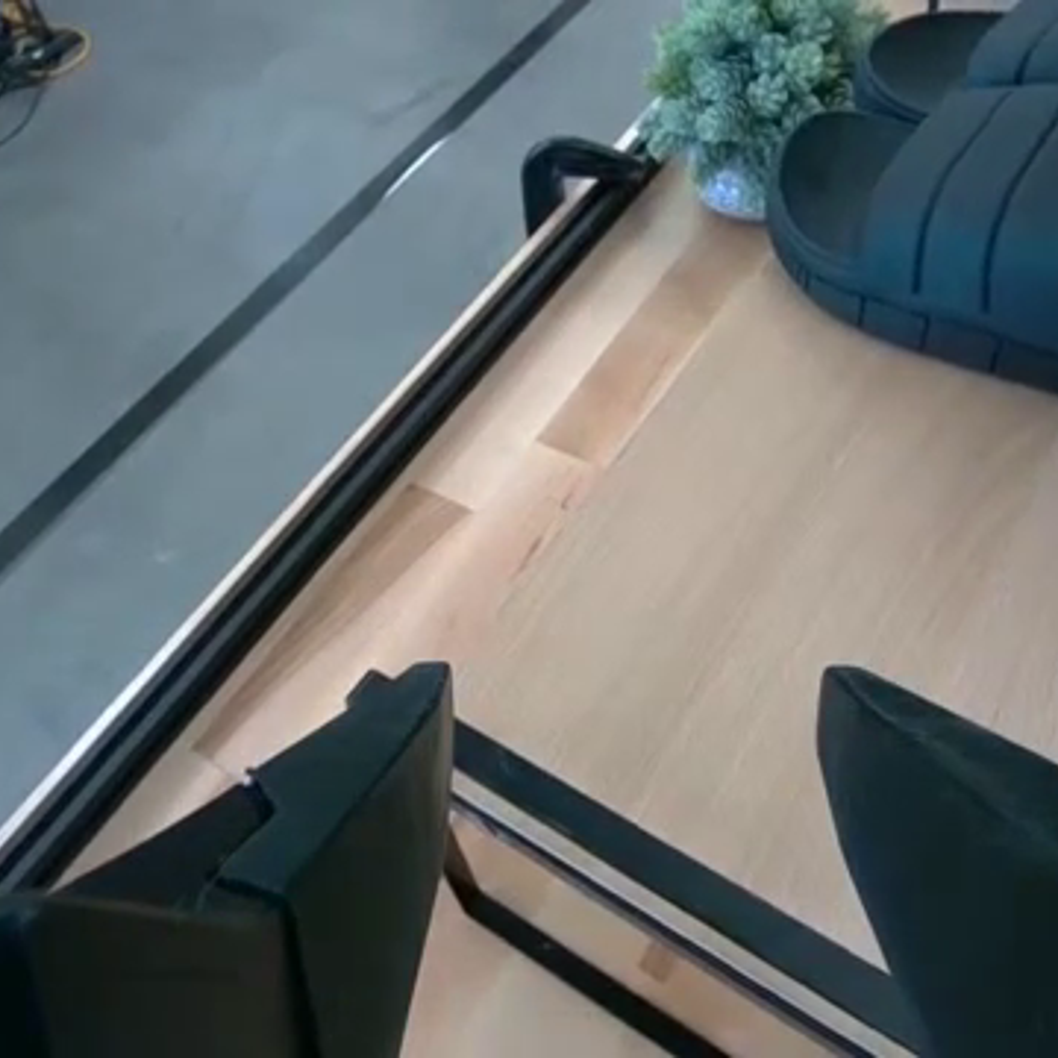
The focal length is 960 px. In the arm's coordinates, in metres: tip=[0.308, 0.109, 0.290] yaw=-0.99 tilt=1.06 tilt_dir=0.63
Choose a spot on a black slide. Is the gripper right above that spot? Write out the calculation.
Black slide: pixel (991, 233)
Going straight down, the gripper lands at: (648, 1029)
Error right in the image ≈ 0.119 m
Error up in the image ≈ 0.205 m
Image right, in the arm's axes = (cos(yaw), sin(yaw)) = (cos(-0.99), sin(-0.99)) = (0.549, -0.836)
Image up, in the arm's axes = (-sin(yaw), cos(yaw)) = (0.836, 0.549)
Move = error right · image right + error up · image up = 0.119 · (0.549, -0.836) + 0.205 · (0.836, 0.549) = (0.237, 0.013) m
Target = tip + move = (0.308, 0.109) + (0.237, 0.013) = (0.545, 0.122) m
Length of the move = √(0.237² + 0.013²) = 0.237 m
Lined up (within 0.02 m)? 0.237 ≥ 0.02, so no
